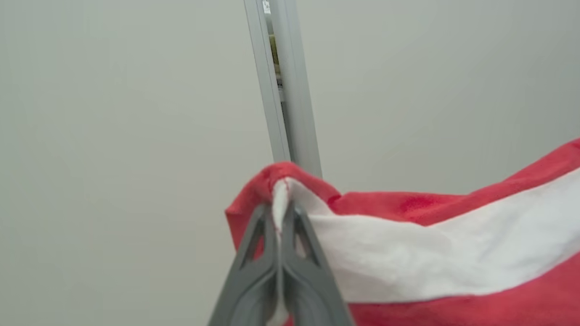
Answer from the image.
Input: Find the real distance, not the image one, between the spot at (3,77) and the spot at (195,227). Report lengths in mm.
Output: approx. 276 millimetres
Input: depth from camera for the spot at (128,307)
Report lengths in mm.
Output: approx. 445 millimetres
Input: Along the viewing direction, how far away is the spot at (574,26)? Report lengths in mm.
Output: approx. 799 millimetres
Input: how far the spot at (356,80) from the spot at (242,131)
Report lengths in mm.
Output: approx. 213 millimetres
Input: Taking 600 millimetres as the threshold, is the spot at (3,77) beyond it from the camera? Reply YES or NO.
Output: NO
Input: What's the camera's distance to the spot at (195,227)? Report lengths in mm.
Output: approx. 479 millimetres
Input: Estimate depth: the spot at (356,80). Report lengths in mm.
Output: approx. 588 millimetres
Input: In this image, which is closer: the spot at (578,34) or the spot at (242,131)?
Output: the spot at (242,131)
